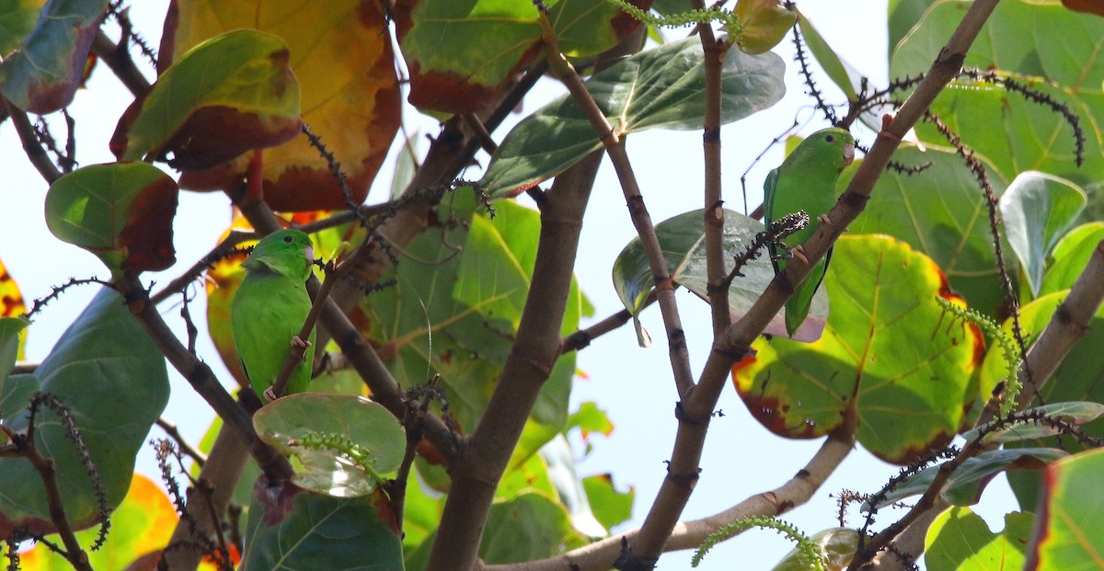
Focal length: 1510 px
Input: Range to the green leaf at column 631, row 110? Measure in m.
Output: 0.903 m.
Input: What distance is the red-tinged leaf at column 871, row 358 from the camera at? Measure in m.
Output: 0.989 m.
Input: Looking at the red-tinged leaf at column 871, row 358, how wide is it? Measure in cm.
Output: 15.3 cm.
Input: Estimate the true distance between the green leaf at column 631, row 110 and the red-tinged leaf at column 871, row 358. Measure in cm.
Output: 23.8 cm.
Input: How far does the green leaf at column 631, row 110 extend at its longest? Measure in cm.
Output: 19.3 cm.
